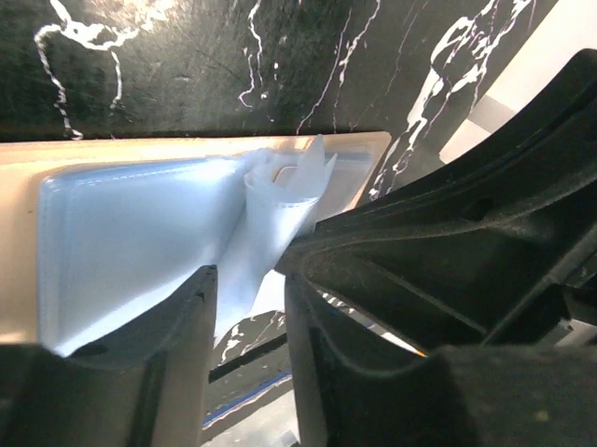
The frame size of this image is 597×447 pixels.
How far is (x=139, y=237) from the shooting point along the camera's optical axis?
0.117 meters

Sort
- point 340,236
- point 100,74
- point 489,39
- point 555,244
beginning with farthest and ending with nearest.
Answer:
point 489,39, point 340,236, point 555,244, point 100,74

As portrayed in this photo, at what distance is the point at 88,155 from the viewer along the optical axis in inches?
3.73

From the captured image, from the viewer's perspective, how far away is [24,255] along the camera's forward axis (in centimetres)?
9.6

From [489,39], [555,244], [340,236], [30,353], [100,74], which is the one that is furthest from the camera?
[489,39]

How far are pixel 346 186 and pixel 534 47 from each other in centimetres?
12.7

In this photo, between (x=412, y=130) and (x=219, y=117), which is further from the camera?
(x=412, y=130)

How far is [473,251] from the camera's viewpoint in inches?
5.28

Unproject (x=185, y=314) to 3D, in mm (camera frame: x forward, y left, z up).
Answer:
(94, 27, -22)

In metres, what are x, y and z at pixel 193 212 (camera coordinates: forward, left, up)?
(0.127, 0.034, 0.003)

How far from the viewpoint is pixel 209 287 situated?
4.73 inches

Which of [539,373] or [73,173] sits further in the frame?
[73,173]

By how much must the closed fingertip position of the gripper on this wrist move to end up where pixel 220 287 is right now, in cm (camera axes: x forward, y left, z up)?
(1.2, 1.3, -0.7)

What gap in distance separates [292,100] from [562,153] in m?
0.075

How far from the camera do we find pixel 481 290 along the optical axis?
13.7 centimetres

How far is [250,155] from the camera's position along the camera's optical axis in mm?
132

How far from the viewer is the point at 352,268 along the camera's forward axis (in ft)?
0.508

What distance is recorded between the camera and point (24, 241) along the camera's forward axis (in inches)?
3.69

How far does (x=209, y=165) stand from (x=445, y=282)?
0.288ft

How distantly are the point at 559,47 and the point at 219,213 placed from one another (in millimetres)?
197

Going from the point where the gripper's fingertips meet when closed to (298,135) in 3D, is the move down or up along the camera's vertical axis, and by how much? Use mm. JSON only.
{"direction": "up", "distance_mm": 51}

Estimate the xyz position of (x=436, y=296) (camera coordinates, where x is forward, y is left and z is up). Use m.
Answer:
(0.142, -0.046, -0.025)

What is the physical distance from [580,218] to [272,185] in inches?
3.29

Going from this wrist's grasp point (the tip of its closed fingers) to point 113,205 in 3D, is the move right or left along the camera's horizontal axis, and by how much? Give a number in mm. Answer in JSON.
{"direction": "left", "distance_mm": 31}

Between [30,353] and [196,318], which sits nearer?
[30,353]

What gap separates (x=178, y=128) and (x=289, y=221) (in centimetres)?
4.9

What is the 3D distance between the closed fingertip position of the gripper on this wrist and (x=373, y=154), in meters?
0.082
